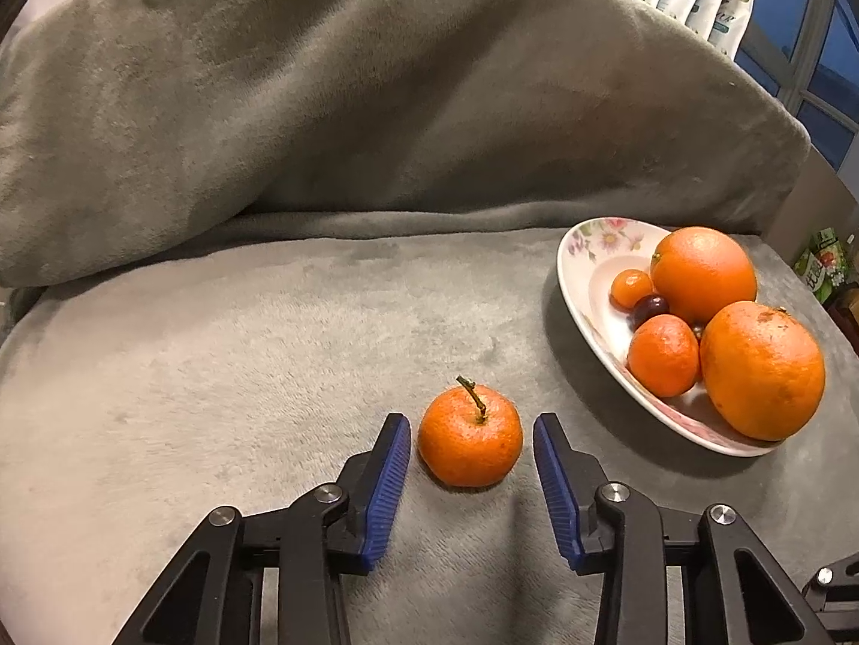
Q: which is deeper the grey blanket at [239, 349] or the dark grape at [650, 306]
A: dark grape
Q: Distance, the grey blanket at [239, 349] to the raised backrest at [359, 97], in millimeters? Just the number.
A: 134
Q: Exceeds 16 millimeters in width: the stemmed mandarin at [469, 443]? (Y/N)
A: Y
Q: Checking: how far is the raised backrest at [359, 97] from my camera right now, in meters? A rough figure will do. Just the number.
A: 0.15
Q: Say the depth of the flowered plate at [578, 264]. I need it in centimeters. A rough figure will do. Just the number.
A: 20
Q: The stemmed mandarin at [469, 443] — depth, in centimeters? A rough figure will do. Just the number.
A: 11
